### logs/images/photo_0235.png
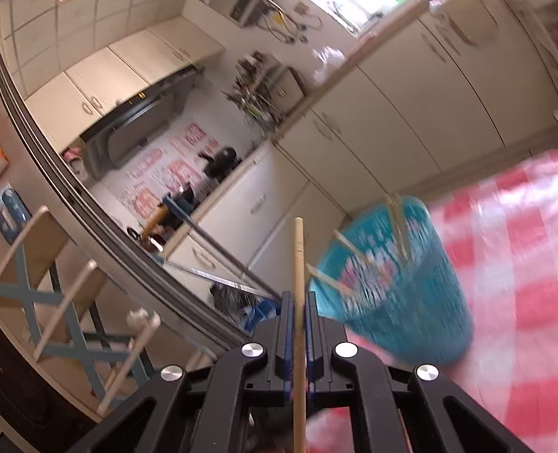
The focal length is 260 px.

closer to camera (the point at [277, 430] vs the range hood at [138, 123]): The point at [277, 430].
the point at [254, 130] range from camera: 81.8 in.
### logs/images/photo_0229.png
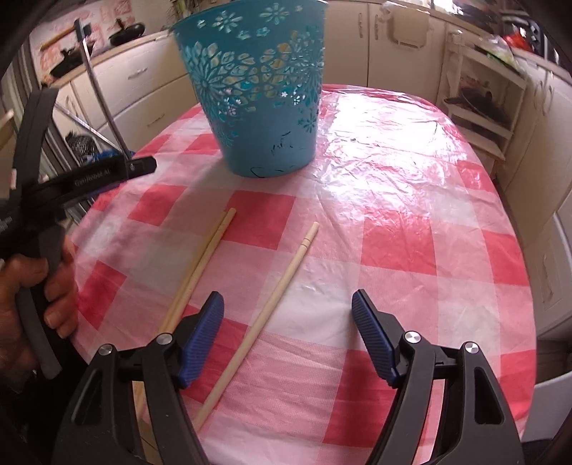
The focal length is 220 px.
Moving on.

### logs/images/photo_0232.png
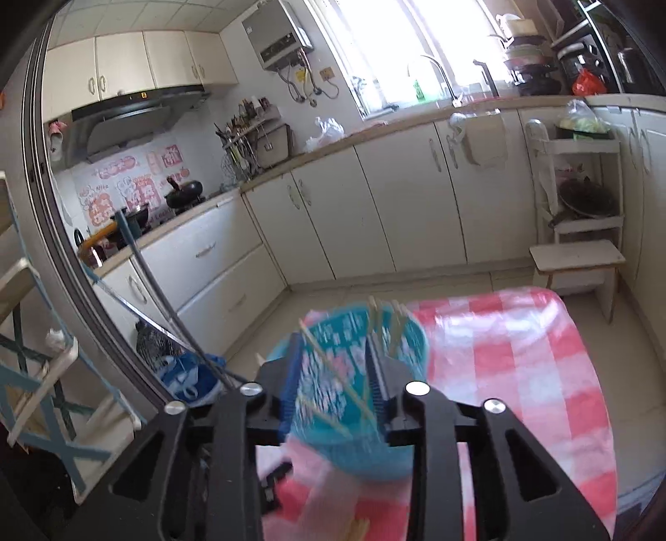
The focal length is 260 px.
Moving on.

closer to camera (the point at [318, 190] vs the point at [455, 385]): The point at [455, 385].
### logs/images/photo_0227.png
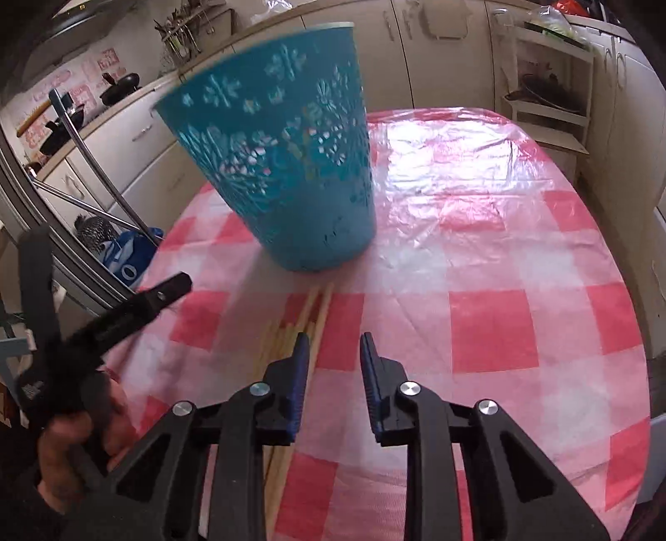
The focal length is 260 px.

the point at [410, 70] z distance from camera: 29.6 in.
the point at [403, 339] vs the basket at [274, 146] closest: The basket at [274, 146].
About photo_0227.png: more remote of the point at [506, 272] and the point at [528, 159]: The point at [528, 159].
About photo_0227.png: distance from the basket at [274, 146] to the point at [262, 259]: 5.0 in.
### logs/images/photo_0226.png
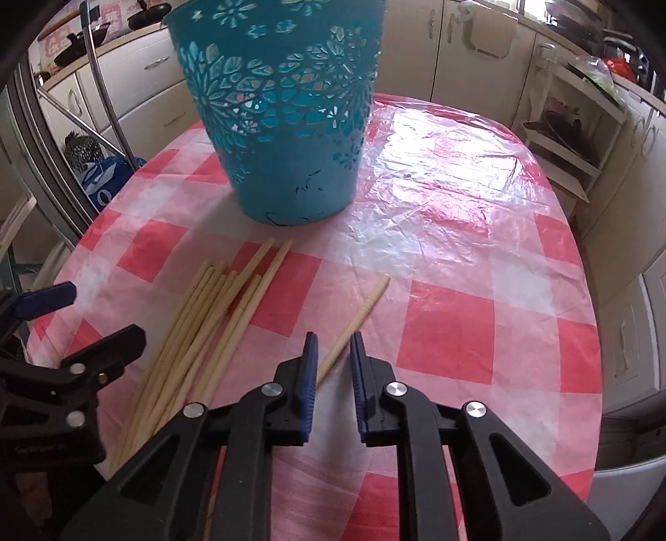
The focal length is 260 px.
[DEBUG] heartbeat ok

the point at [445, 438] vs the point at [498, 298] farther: The point at [498, 298].
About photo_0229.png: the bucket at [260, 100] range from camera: 5.3 in.
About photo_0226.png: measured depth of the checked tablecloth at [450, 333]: 5.1 in.
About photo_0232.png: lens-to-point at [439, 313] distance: 15.6 in.
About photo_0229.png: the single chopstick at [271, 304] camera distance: 4.9 in.
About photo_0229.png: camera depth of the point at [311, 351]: 4.2 in.
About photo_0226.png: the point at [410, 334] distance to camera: 5.2 in.
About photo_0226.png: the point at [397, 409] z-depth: 2.8 in.
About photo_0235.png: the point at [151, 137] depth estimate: 67.8 in.
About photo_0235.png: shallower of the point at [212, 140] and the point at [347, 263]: The point at [347, 263].
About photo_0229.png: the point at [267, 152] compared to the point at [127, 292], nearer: The point at [127, 292].
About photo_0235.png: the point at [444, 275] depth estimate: 6.8 in.
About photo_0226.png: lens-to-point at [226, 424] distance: 2.6 in.
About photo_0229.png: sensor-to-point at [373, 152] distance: 8.4 in.
